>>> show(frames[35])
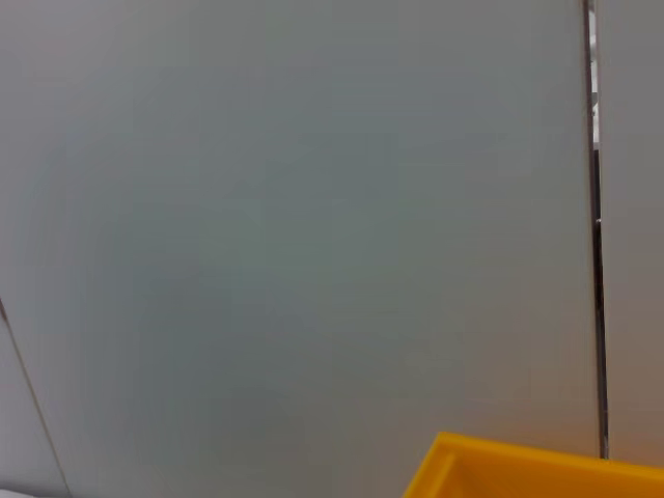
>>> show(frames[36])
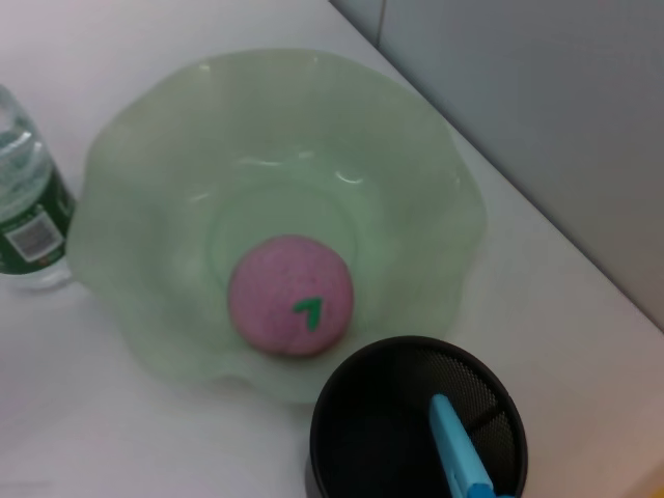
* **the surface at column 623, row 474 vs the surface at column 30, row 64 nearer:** The surface at column 623, row 474
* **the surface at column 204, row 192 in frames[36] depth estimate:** 0.392 m
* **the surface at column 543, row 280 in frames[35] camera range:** 0.304 m
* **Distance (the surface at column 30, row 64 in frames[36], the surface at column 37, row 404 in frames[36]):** 0.237 m
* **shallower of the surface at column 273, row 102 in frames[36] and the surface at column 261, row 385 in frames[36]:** The surface at column 261, row 385 in frames[36]
